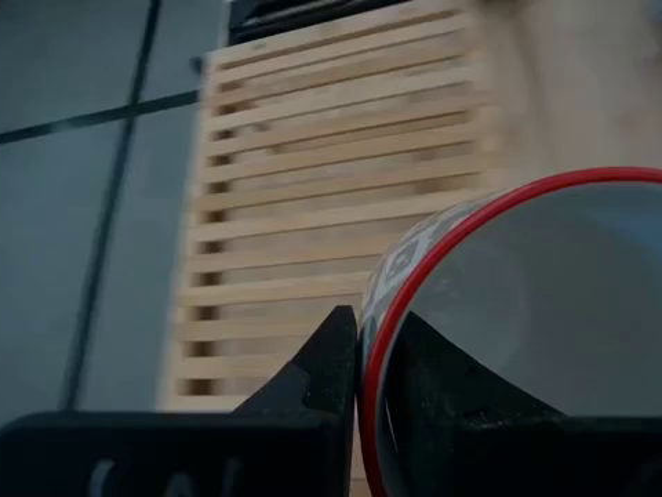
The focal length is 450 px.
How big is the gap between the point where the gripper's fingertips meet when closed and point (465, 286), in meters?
0.037

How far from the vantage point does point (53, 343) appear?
158.0 centimetres

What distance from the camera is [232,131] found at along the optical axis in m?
0.626

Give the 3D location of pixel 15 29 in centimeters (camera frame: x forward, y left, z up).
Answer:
(243.3, 171.3, 118.9)

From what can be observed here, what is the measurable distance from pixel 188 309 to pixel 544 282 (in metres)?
0.456

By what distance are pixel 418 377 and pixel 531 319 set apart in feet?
0.246

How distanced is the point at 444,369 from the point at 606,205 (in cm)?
6.5

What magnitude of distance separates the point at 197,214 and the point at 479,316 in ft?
1.613

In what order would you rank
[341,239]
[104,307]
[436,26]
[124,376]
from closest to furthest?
[341,239]
[436,26]
[124,376]
[104,307]

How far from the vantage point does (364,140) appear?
1.815 ft

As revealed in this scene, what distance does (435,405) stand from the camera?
0.219ft

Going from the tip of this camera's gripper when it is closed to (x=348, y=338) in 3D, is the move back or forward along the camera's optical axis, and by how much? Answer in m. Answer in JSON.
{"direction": "back", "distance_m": 0.024}

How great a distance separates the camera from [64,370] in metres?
1.520

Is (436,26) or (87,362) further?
(87,362)

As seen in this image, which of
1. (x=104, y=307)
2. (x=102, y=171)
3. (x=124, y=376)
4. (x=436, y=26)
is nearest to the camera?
(x=436, y=26)

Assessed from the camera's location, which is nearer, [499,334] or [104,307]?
[499,334]

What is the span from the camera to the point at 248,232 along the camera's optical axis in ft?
1.783

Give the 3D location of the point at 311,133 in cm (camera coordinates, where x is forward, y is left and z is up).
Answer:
(57.5, 2.6, 14.8)

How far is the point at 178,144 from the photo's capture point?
5.815 ft

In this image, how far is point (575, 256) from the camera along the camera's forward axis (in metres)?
0.121

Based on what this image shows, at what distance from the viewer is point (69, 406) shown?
1455 mm

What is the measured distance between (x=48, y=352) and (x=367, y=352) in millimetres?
1822

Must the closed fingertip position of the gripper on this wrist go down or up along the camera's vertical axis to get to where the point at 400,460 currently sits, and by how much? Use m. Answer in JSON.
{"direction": "down", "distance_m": 0.021}

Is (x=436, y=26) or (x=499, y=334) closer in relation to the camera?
(x=499, y=334)

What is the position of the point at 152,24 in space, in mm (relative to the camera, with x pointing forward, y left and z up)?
(2129, 850, 1067)

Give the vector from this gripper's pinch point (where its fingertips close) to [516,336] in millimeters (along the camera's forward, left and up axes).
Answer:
(26, -45, -7)

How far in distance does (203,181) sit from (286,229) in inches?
5.69
